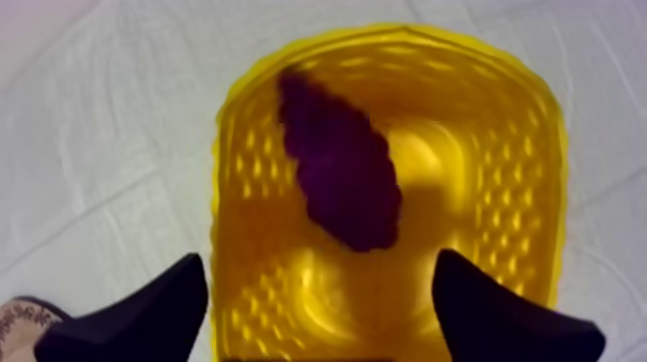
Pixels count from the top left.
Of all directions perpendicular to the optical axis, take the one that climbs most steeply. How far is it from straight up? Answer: Approximately 83 degrees
